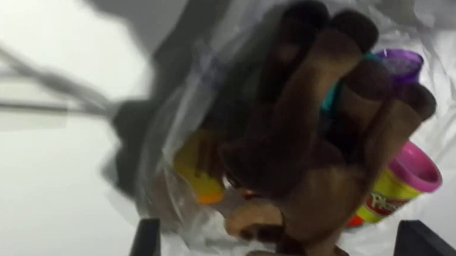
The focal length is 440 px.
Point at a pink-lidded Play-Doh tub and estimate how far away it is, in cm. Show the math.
Position in the image: (411, 176)
Edges: (370, 223), (430, 158)
Apparent size = √((430 - 370)² + (223 - 158)²) = 88 px
Physical size ≈ 6.6 cm
Depth = focal length · physical size / apparent size = 440 · 6.6 / 88 = 33.0 cm
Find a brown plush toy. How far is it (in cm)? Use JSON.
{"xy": [310, 170], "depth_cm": 24.9}
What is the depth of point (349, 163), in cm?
25.5
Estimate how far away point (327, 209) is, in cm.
25.7
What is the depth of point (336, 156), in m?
0.252
